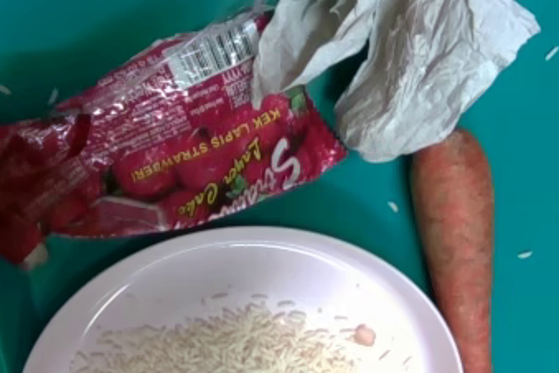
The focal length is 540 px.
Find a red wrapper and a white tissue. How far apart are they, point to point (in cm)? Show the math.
Red wrapper: pixel (152, 155), depth ≈ 18.2 cm
White tissue: pixel (421, 0), depth ≈ 13.8 cm
Offset in the image plane ≈ 8.5 cm
Depth offset = 18.2 - 13.8 = 4.4 cm
Total distance = √(offset in the image plane² + depth offset²) = √(8.5² + 4.4²) = 9.6 cm
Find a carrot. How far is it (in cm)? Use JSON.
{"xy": [449, 164], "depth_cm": 18.9}
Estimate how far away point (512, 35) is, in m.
0.14
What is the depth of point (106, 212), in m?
0.19
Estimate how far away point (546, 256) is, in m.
0.23
